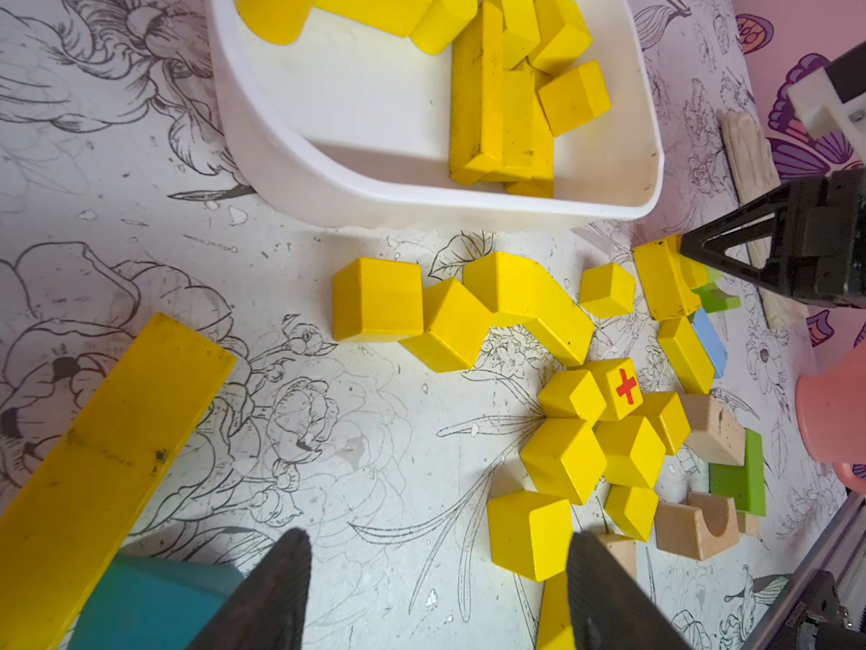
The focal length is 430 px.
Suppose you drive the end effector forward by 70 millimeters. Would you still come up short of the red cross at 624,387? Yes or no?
Yes.
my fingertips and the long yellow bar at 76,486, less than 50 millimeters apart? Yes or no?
No.
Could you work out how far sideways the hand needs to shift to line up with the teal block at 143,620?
89 millimeters left.
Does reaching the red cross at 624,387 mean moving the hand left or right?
Right.
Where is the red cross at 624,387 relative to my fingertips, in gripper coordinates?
110 millimeters right, 67 millimeters down and 150 millimeters forward.
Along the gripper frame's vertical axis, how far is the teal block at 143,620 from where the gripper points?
46 millimeters down.
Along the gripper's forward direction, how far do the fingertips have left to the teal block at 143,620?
~13 millimeters.
